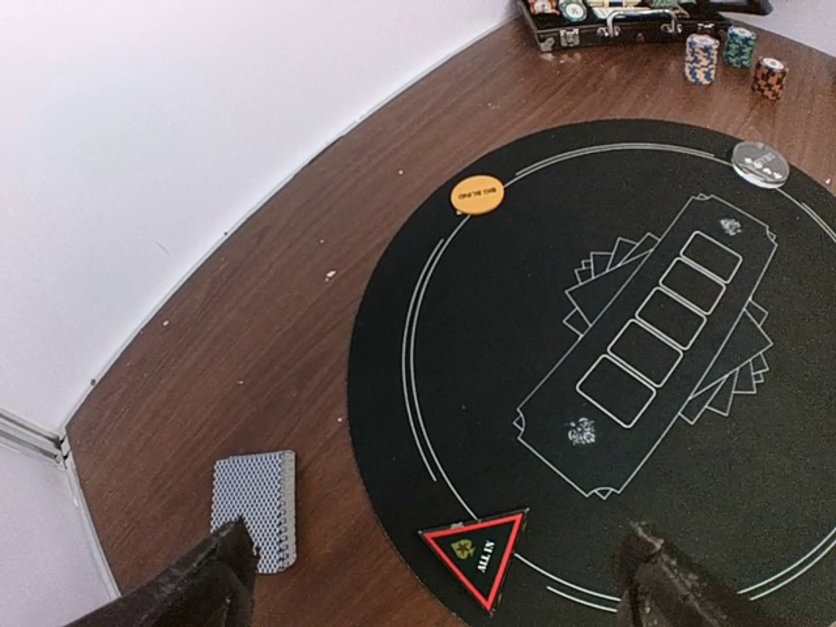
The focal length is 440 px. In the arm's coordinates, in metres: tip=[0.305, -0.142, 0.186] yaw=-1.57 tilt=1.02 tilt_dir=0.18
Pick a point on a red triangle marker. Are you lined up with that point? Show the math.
Red triangle marker: pixel (477, 549)
Spot straight below the gripper: (512, 568)
Offset right in the image ≈ -0.019 m
Offset up in the image ≈ 0.013 m
Image right, in the arm's axes = (cos(yaw), sin(yaw)) = (cos(-1.57), sin(-1.57)) = (0.001, -1.000)
Image up, in the arm's axes = (-sin(yaw), cos(yaw)) = (1.000, 0.001)
Move = offset right * image right + offset up * image up = -0.019 * (0.001, -1.000) + 0.013 * (1.000, 0.001) = (0.013, 0.019) m
New position = tip + move = (0.305, -0.142) + (0.013, 0.019) = (0.318, -0.123) m
Length of the move = sqrt(0.013^2 + 0.019^2) = 0.023 m
Lined up (within 0.02 m)? 0.023 >= 0.02, so no
